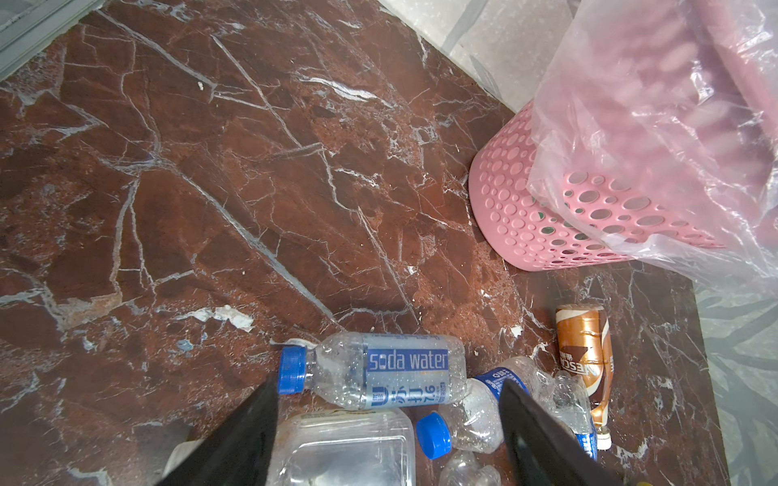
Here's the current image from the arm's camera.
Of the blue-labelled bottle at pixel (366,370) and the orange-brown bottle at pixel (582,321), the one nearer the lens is the blue-labelled bottle.
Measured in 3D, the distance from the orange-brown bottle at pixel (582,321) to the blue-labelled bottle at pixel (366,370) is 30 cm.
